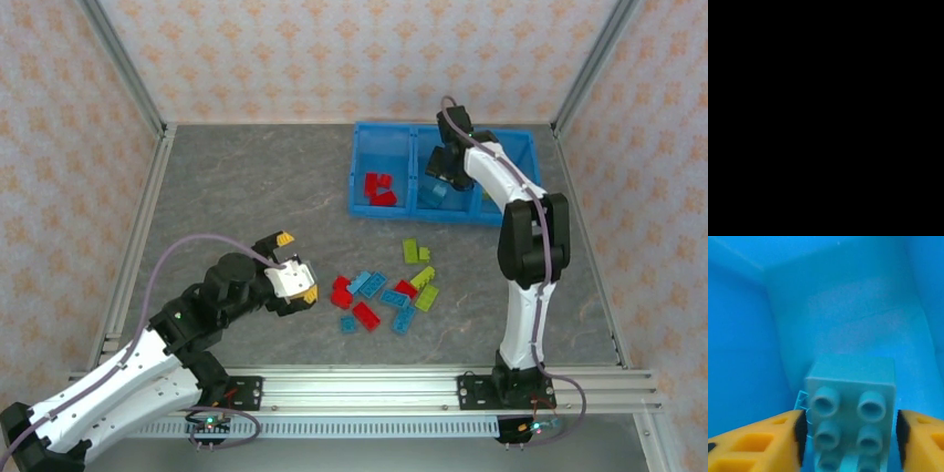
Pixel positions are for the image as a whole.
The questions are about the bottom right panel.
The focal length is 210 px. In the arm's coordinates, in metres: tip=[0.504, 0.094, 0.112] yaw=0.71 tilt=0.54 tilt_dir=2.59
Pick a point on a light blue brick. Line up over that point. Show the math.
Light blue brick: at (850, 413)
Spot straight below the gripper: (852, 419)
Offset right in the picture ≈ 0.002 m
Offset up in the picture ≈ 0.007 m
Picture right, in the arm's axes = (cos(yaw), sin(yaw)) = (cos(0.71), sin(0.71)) = (0.758, 0.652)
Picture up, in the arm's axes = (-sin(yaw), cos(yaw)) = (-0.652, 0.758)
Move = offset right × picture right + offset up × picture up = 0.002 × (0.758, 0.652) + 0.007 × (-0.652, 0.758) = (-0.003, 0.007) m
New position = tip + move = (0.504, 0.094) + (-0.003, 0.007) = (0.501, 0.101) m
Length of the move = √((-0.003)² + 0.007²) = 0.008 m
Already lined up (within 0.02 m)? 0.008 < 0.02, so yes
